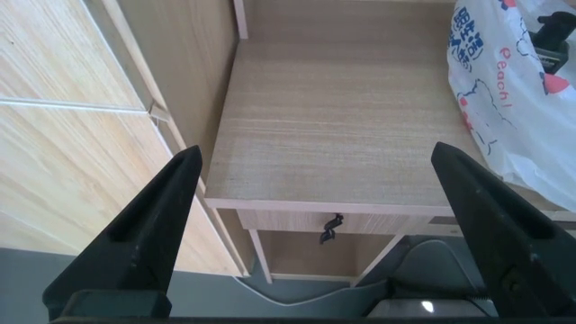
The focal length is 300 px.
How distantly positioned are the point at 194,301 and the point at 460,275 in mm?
829

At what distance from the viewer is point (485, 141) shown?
367 millimetres

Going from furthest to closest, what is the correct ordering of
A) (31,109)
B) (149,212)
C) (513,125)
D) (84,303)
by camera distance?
(513,125), (31,109), (149,212), (84,303)

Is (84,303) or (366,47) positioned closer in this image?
(84,303)

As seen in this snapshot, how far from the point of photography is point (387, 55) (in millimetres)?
488

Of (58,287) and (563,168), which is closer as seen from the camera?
(58,287)

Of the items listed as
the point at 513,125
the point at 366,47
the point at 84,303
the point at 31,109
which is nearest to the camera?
the point at 84,303

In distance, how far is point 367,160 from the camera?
1.236 ft

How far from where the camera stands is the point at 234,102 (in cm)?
43.3

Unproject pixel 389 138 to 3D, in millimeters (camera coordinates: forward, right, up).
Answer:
(396, 140, 42)

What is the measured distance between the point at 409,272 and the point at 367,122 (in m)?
0.712

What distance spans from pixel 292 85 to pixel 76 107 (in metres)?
0.276

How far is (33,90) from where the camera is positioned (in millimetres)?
275

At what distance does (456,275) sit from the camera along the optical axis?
928 millimetres

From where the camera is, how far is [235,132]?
1.325ft

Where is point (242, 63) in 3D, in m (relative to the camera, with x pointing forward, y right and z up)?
(0.477, -0.066, 0.171)

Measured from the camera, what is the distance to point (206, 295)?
925 millimetres

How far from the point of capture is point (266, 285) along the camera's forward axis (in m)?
0.929

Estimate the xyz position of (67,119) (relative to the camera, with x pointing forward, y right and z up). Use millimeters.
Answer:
(308, -224, 53)

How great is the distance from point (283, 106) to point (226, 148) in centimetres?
10.5

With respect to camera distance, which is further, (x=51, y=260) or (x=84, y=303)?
(x=51, y=260)

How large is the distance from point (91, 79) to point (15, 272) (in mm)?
1117

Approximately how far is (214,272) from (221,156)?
1.902 feet
